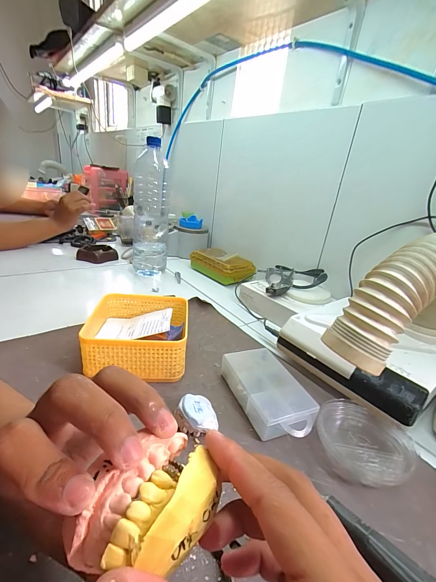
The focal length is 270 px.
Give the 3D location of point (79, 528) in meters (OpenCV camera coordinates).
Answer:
(-0.058, 0.100, 0.115)

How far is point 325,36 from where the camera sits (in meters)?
0.512

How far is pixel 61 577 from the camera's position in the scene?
0.185 metres

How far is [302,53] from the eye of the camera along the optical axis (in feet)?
1.828

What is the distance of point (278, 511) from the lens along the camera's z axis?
0.108m

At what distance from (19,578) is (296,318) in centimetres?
38.3

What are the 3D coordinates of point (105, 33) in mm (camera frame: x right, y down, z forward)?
(-267, -613, 654)

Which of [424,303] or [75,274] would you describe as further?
[75,274]

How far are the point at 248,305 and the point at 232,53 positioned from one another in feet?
2.058

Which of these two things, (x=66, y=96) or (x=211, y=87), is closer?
(x=211, y=87)

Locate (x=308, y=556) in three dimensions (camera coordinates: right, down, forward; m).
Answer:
(0.032, 0.093, 0.096)

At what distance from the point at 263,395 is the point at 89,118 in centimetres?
186.8

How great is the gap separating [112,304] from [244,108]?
68.1 cm

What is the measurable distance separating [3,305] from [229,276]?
505mm

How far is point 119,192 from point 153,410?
4.351ft

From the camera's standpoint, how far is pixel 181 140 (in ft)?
3.265

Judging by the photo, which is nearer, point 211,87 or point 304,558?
point 304,558

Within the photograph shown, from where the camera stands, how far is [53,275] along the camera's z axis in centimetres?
65.7

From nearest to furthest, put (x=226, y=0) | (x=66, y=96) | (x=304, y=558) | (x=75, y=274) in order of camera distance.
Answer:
(x=304, y=558), (x=226, y=0), (x=75, y=274), (x=66, y=96)

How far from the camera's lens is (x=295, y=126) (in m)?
0.615

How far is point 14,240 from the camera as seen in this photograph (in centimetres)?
75.5

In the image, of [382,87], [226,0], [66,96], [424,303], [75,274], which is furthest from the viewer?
[66,96]

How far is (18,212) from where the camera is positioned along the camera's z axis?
111.4 cm
